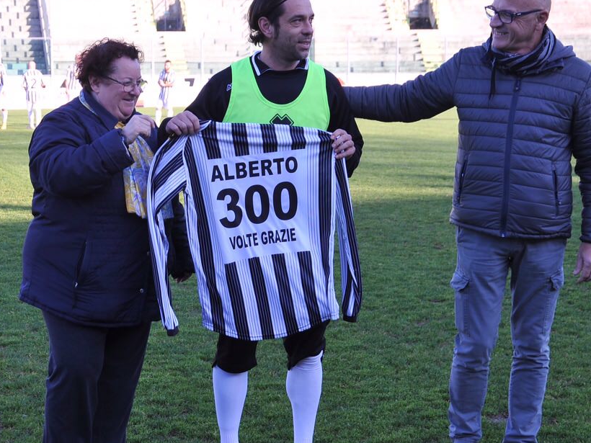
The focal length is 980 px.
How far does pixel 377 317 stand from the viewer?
261 inches

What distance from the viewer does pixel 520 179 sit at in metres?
3.88

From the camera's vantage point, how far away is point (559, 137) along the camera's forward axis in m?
3.89

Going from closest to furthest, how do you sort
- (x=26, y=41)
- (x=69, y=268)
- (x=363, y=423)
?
1. (x=69, y=268)
2. (x=363, y=423)
3. (x=26, y=41)

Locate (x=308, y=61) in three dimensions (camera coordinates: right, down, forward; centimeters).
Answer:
(5, -64, 392)

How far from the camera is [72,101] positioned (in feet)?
12.2

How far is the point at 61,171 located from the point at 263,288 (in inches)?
36.2

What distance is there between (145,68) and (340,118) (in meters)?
40.1

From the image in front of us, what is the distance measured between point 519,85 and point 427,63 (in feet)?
142

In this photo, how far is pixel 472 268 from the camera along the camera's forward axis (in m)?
4.00

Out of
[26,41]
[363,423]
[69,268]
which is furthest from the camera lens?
[26,41]

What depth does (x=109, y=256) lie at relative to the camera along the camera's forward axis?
3.57 m

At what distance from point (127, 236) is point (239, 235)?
0.44m

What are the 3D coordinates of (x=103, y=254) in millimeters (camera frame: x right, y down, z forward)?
(-704, 122, 3564)

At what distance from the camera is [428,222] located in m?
10.4

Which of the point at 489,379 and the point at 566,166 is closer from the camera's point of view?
the point at 566,166

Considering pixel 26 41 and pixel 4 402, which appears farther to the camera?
pixel 26 41

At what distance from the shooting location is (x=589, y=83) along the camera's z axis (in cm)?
386

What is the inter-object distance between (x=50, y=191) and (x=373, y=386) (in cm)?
240

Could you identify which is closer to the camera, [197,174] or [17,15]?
[197,174]

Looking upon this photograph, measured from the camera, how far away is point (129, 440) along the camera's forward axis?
14.6 feet

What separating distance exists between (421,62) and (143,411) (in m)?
43.3

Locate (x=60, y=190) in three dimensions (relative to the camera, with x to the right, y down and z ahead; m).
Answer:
(-0.83, -0.11, 3.41)
